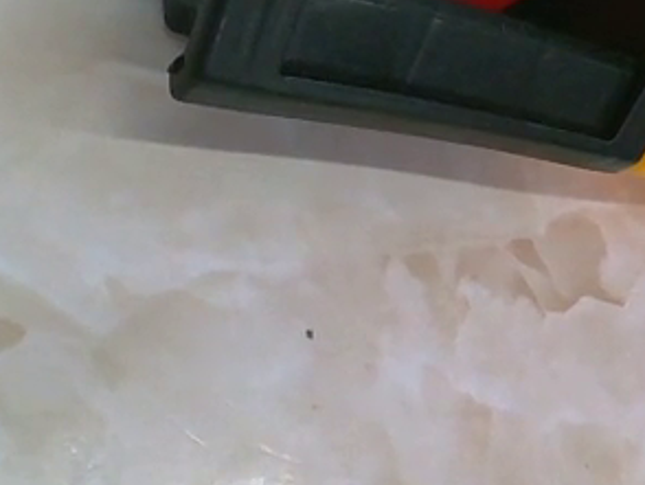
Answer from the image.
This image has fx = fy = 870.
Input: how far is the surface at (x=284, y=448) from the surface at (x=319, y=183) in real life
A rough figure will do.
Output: 58 mm
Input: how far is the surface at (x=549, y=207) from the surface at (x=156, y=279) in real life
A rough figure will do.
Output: 117 mm
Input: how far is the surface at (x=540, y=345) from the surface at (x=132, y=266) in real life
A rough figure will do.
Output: 108 mm
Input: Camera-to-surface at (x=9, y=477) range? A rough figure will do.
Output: 144 mm
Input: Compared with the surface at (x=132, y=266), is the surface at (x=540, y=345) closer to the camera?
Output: No
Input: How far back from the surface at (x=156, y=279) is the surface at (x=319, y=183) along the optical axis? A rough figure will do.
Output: 26 mm
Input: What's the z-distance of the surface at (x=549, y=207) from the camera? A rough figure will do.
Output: 234 mm
